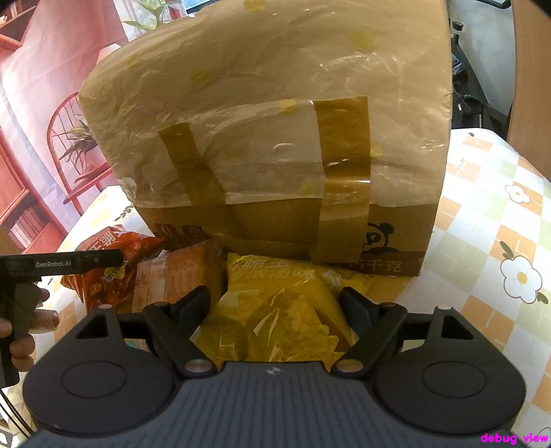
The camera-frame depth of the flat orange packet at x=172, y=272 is 0.203 m.
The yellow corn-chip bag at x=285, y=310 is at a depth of 0.115 m.
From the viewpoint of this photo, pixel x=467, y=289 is 0.175 m away.
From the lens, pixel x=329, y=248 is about 0.177 m away.
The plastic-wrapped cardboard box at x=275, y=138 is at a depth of 0.145 m.
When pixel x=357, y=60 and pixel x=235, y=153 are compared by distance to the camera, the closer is pixel x=357, y=60.
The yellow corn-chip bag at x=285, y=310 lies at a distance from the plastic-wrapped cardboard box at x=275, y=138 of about 0.096 m.
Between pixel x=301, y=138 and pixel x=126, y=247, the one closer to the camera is pixel x=301, y=138.
